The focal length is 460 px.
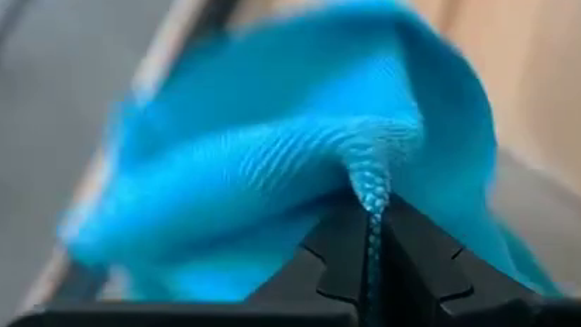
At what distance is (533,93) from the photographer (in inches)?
9.75

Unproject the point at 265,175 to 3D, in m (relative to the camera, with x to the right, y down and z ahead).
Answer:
(-0.006, 0.003, 0.110)

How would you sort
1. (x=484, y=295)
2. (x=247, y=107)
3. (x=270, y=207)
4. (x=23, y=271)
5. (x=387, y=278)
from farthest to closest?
(x=23, y=271), (x=247, y=107), (x=270, y=207), (x=387, y=278), (x=484, y=295)

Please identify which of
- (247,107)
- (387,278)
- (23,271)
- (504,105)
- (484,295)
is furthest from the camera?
(23,271)

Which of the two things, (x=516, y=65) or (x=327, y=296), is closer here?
(x=327, y=296)

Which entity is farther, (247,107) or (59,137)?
(59,137)

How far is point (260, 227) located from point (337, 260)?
4.7 centimetres

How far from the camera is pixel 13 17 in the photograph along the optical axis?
5.113 ft

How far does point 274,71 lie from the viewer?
14.3 centimetres

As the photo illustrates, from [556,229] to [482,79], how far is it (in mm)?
92

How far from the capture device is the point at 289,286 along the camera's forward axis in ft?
0.209

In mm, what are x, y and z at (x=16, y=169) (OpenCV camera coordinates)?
(-783, 15, 1379)

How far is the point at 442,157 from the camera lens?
0.462ft

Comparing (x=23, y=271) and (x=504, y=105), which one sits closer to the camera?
(x=504, y=105)

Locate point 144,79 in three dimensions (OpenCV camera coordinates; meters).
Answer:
(-0.094, -0.055, 0.301)

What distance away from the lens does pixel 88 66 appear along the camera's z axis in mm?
1422

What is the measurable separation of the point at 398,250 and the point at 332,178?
0.105ft

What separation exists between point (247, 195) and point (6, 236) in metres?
1.444

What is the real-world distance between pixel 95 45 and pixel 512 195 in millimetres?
1453

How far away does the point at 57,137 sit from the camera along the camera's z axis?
4.515 feet

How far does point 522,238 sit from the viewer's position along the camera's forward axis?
230 millimetres

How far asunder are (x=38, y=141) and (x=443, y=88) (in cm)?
146.7

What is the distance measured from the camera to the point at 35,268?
1274mm
